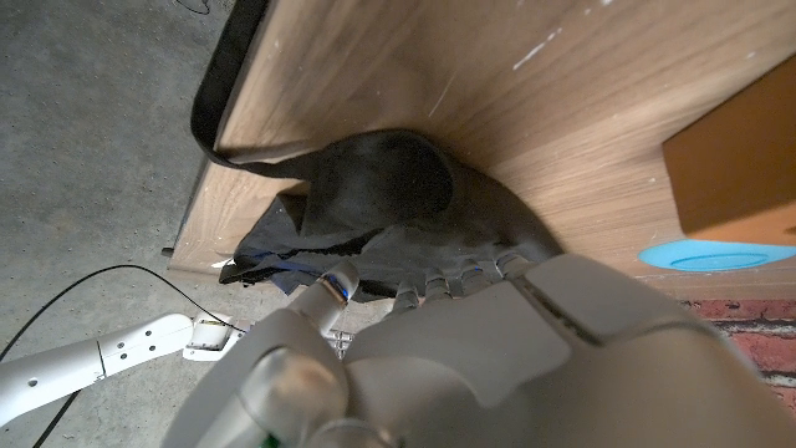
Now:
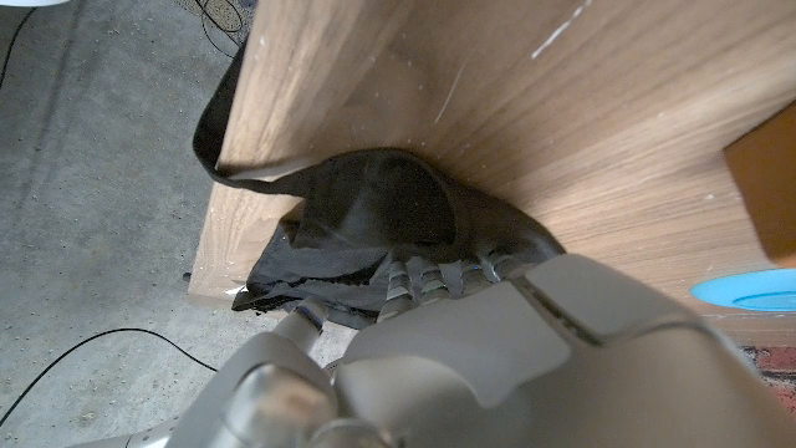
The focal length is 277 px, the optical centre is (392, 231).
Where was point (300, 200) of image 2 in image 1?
[300, 182]
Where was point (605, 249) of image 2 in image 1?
[569, 222]
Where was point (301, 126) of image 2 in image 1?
[305, 116]
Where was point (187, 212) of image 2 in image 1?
[158, 184]
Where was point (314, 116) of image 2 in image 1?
[318, 108]
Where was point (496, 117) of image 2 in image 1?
[482, 114]
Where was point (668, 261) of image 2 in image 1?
[621, 232]
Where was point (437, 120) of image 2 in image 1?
[430, 114]
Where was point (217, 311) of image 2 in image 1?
[198, 285]
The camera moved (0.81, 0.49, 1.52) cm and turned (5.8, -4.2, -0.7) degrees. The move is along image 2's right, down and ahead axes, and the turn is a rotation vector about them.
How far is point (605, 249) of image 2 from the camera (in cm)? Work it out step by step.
Same point in image 1: (569, 222)
Lens distortion: small
With the camera's turn undone = (569, 222) rotated by (-5.8, 4.2, 0.7) degrees = (599, 253)
Parallax in x = 599 - 605 = -6 px, too small to triangulate
Estimated depth ≈ 17.8 cm
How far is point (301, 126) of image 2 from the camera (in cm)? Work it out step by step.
Same point in image 1: (305, 116)
Lens distortion: small, but non-square pixels can throw off triangulation
Estimated depth ≈ 10.8 cm
